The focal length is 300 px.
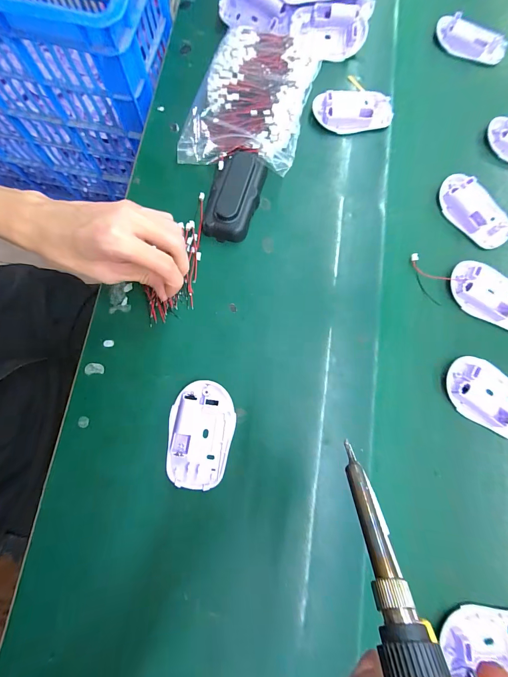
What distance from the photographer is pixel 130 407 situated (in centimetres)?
29.8

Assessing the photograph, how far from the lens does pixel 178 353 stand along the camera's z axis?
312 millimetres

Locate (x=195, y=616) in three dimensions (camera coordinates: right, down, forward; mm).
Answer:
(-52, 241, 273)

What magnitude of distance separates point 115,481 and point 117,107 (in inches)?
19.02

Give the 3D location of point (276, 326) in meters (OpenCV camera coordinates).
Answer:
(0.023, -0.015, 0.321)

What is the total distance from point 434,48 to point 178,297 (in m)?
0.49

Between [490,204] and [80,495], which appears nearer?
[80,495]

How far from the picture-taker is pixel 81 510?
27.7 cm

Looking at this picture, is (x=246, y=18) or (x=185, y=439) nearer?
(x=185, y=439)

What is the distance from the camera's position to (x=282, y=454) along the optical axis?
0.977 feet

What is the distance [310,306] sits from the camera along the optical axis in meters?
0.33

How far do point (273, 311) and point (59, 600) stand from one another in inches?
12.98

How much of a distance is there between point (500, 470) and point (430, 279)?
0.20 meters

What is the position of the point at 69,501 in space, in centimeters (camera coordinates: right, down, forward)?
(-17.0, 14.8, 27.7)

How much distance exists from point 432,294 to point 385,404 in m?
0.13

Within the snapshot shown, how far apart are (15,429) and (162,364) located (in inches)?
7.50

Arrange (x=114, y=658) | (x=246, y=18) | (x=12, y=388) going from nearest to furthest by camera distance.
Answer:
(x=114, y=658)
(x=12, y=388)
(x=246, y=18)

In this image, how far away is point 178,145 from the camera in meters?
0.34

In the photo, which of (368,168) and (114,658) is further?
(368,168)

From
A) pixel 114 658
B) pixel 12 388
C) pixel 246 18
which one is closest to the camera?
pixel 114 658

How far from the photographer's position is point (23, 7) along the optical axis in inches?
11.13

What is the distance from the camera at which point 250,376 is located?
1.022 feet

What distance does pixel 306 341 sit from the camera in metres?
0.32
